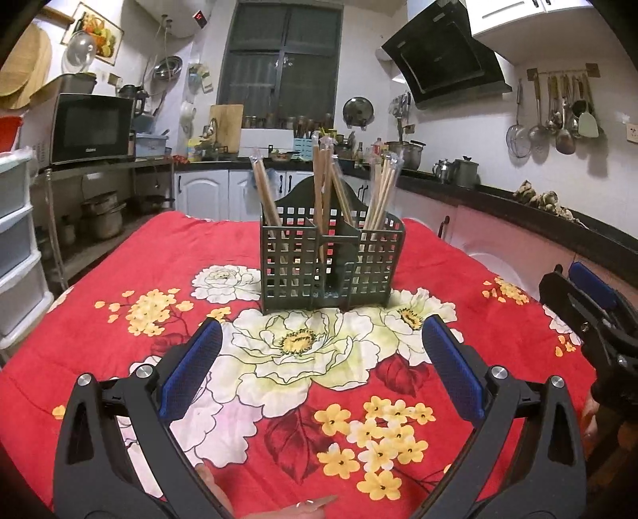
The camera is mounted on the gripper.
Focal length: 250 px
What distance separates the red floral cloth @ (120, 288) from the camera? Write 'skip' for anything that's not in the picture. Around 0.9 feet.
